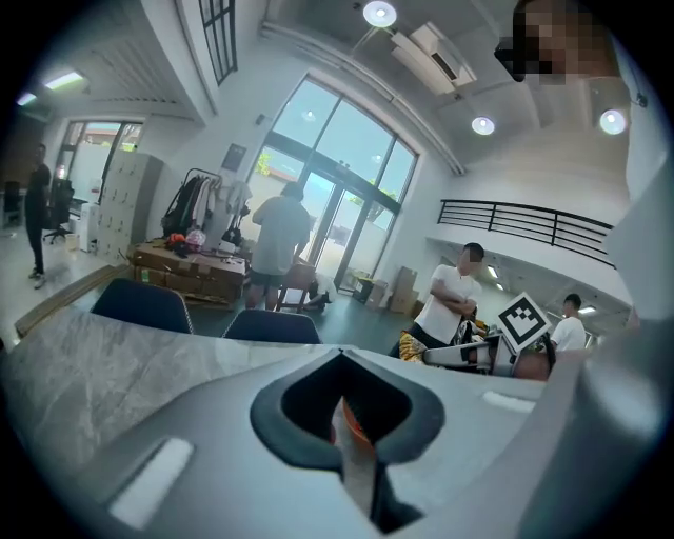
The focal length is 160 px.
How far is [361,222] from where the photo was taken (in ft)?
12.033

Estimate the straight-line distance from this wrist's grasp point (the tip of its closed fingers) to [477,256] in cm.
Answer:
139.2

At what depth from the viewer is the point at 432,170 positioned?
11.983ft

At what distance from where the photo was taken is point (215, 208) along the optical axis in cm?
198.3

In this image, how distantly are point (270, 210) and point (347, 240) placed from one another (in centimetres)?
252.0

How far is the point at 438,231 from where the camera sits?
4008 mm

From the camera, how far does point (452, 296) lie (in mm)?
1010

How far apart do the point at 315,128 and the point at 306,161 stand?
2.546 ft

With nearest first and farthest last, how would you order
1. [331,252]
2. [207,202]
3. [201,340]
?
[201,340] → [207,202] → [331,252]

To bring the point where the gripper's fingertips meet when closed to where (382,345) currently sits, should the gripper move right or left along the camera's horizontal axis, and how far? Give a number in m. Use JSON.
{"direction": "right", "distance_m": 0.645}

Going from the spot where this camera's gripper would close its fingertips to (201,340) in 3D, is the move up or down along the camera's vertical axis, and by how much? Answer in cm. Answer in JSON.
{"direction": "down", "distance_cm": 15.3}

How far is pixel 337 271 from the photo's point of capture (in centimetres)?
381.6

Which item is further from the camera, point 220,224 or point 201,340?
point 220,224

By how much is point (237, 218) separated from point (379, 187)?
318.1cm

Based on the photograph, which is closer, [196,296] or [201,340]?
[201,340]

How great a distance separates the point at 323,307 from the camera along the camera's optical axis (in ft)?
8.979

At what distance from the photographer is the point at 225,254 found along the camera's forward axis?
1817 mm

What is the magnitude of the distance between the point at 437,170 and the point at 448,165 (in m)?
0.566

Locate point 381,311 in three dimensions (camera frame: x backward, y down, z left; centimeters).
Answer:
(-379.2, 95.6, -105.2)

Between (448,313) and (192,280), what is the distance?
93.53 inches

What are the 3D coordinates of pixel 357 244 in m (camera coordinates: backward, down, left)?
(-3.805, -0.671, -0.448)

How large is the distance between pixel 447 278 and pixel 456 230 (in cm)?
356.5

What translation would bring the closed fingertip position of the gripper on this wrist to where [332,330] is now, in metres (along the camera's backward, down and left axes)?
(-2.053, 0.760, 0.103)

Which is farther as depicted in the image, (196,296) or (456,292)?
(196,296)

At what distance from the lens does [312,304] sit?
249.6cm

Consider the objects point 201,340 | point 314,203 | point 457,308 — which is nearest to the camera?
point 201,340

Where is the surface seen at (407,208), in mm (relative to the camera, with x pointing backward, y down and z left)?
(-3688, -1606, -1715)
